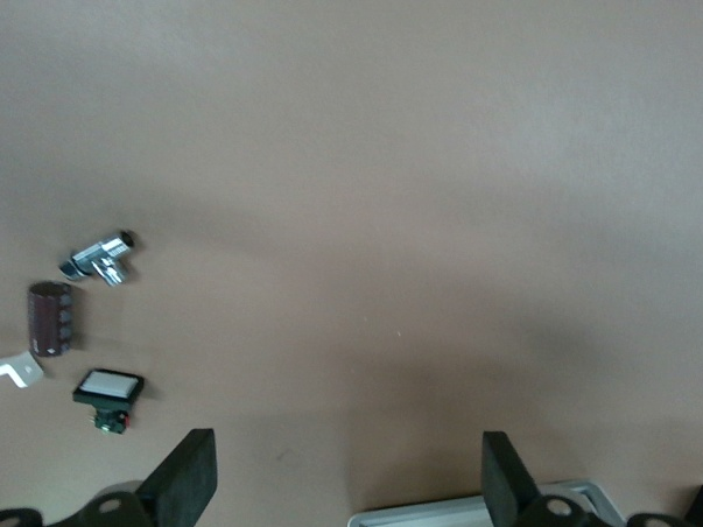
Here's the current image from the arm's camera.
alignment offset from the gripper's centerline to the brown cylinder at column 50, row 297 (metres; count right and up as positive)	(-0.261, 0.033)
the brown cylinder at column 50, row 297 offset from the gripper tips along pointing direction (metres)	0.211
